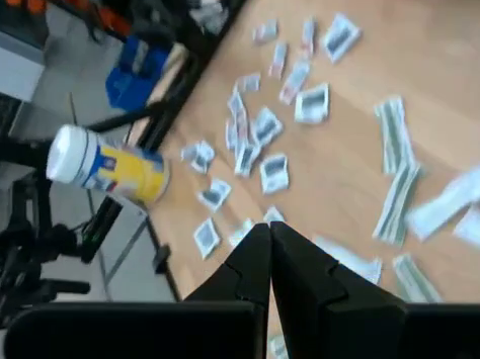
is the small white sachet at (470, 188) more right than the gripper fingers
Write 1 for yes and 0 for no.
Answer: 1
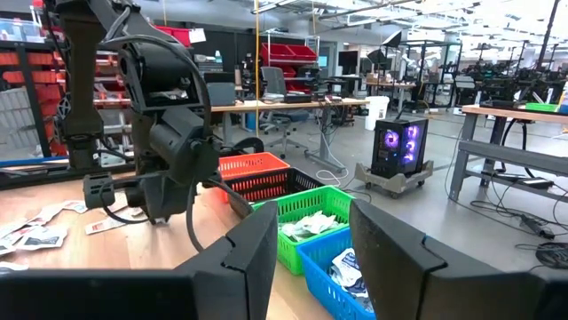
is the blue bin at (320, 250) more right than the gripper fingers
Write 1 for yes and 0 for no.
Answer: 1
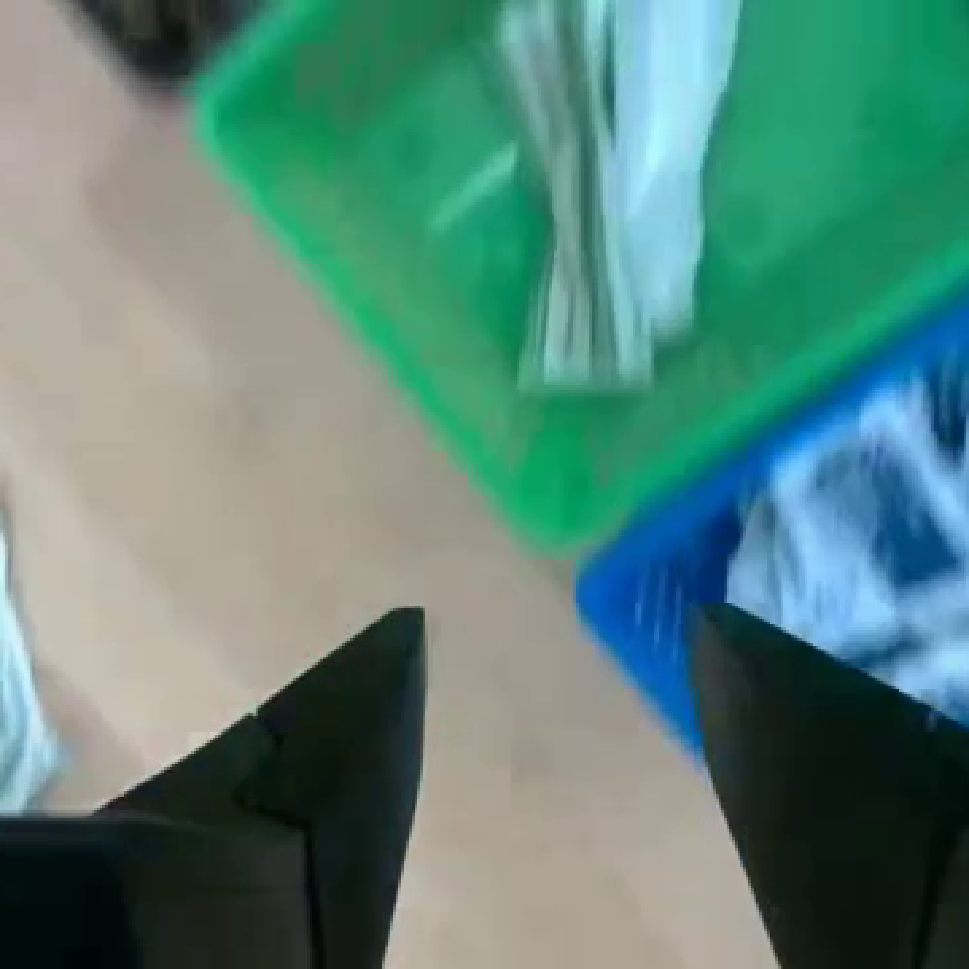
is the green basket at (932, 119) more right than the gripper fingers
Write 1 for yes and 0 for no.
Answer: 1
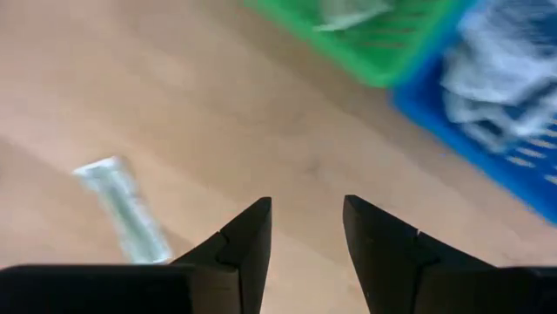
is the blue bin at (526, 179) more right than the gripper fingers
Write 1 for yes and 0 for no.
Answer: 1
